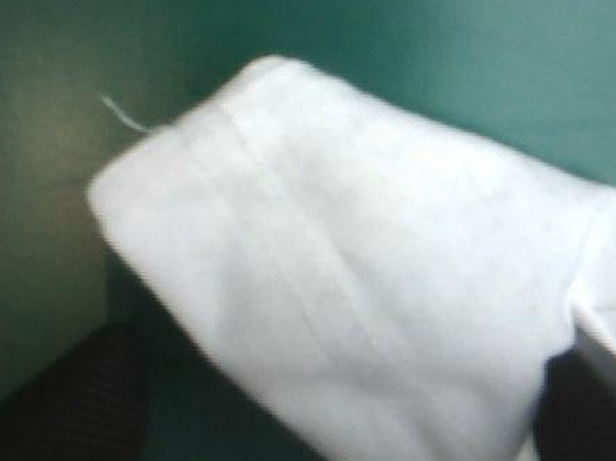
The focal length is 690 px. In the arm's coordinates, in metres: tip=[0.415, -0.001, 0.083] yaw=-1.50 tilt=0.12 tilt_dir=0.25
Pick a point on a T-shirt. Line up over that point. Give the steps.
T-shirt: at (360, 252)
Where the gripper would land: (348, 371)
Offset right in the picture ≈ 0.003 m
Offset up in the picture ≈ 0.024 m
Picture right, in the arm's axes = (cos(yaw), sin(yaw)) = (cos(-1.50), sin(-1.50)) = (0.071, -0.997)
Picture up, in the arm's axes = (-sin(yaw), cos(yaw)) = (0.997, 0.071)
Move = offset right × picture right + offset up × picture up = 0.003 × (0.071, -0.997) + 0.024 × (0.997, 0.071) = (0.024, -0.001) m
New position = tip + move = (0.415, -0.001) + (0.024, -0.001) = (0.439, -0.002) m
Length of the move = √(0.024² + (-0.001)²) = 0.024 m
Lined up before the move (within 0.02 m)? 0.024 ≥ 0.02, so no
